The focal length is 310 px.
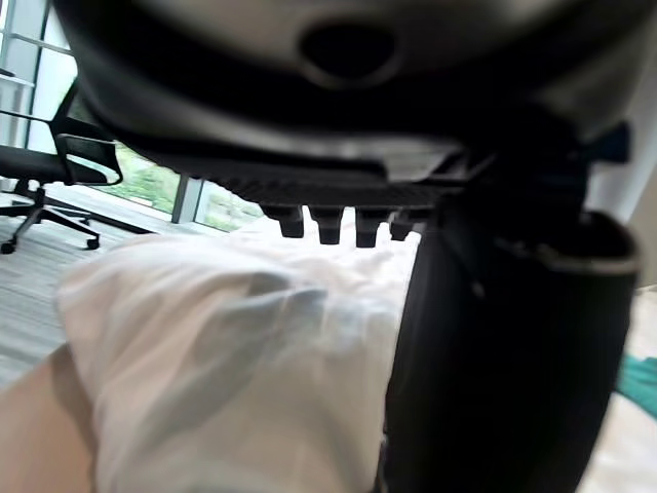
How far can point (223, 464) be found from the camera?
0.10 m

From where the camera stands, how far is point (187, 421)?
10.4 cm

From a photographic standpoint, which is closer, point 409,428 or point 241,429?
point 409,428

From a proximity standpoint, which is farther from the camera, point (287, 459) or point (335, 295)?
point (335, 295)

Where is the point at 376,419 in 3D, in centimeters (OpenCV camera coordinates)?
(1.2, 5.6, 11.0)

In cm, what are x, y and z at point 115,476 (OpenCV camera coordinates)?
(-7.4, 7.0, 9.9)

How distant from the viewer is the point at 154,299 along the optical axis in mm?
143

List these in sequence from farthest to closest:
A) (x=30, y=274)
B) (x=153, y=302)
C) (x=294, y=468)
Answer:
(x=30, y=274) > (x=153, y=302) > (x=294, y=468)

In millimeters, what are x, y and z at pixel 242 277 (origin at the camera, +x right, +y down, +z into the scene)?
(-50, 7, 152)

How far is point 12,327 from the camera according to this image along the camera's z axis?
1.01 metres

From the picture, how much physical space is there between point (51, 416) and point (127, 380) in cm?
7.2

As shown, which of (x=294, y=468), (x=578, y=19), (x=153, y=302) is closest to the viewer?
(x=578, y=19)

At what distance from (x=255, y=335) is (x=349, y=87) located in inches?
4.15

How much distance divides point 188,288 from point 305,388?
7.7cm

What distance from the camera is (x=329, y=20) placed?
1.58 inches

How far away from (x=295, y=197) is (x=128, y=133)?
32 millimetres

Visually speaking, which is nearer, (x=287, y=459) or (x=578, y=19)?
(x=578, y=19)

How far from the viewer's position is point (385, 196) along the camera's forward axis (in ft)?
0.22

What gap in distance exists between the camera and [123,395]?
0.372 feet

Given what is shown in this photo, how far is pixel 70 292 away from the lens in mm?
164

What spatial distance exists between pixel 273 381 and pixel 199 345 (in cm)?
3.5

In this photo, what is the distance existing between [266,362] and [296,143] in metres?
0.09

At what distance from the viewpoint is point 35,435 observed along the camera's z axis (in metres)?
0.14
